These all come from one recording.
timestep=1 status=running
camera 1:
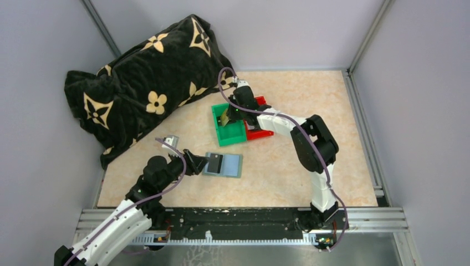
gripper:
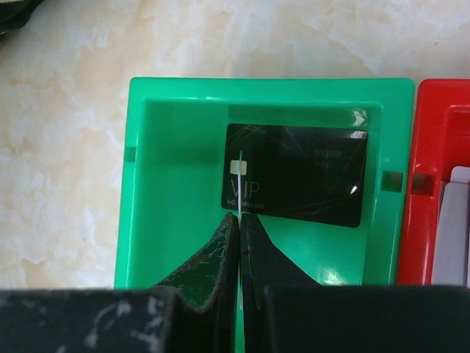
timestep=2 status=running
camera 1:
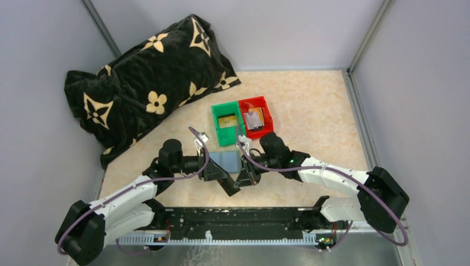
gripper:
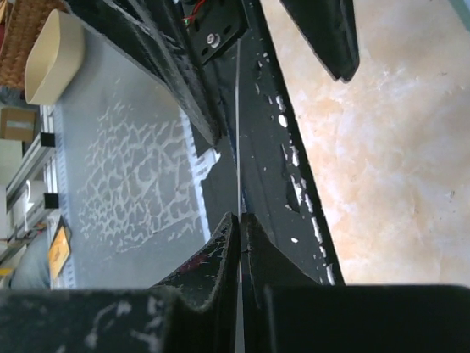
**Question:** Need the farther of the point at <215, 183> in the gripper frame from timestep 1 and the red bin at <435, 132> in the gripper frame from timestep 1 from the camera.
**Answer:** The point at <215, 183> in the gripper frame from timestep 1

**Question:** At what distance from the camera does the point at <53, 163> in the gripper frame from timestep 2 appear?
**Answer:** Roughly 28 in

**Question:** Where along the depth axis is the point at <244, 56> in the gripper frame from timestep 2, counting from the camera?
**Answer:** Roughly 13 in

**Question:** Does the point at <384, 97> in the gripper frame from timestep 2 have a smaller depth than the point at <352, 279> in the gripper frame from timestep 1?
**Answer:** No

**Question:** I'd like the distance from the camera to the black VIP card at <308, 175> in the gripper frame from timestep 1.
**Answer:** Roughly 8 in

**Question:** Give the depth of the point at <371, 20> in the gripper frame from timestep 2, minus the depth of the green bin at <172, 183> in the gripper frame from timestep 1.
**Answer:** 2 in

